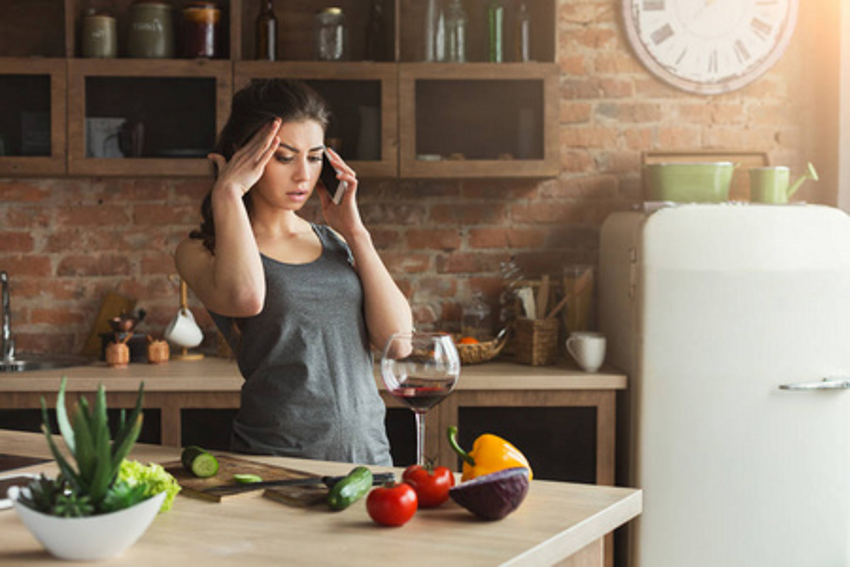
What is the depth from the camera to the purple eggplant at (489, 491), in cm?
142.0
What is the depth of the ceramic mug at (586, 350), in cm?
333.4
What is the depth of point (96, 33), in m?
3.504
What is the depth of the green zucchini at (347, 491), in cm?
149.5
